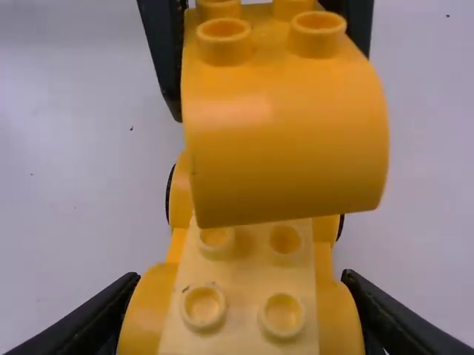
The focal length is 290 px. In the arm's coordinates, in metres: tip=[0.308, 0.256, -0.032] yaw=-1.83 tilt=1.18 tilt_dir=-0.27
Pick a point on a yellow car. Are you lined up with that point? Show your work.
Yellow car: at (248, 296)
Spot straight below the gripper: (240, 287)
Error right in the image: about 0.001 m
Error up in the image: about -0.015 m
Image right, in the arm's axes = (cos(yaw), sin(yaw)) = (cos(-1.83), sin(-1.83)) = (-0.256, -0.967)
Image up, in the arm's axes = (-sin(yaw), cos(yaw)) = (0.967, -0.256)
Move = error right * image right + error up * image up = 0.001 * (-0.256, -0.967) + (-0.015) * (0.967, -0.256) = (-0.015, 0.003) m
New position = tip + move = (0.308, 0.256) + (-0.015, 0.003) = (0.293, 0.259) m
Length of the move = sqrt((-0.015)^2 + 0.003^2) = 0.015 m
Lined up (within 0.02 m)? 0.015 < 0.02, so yes
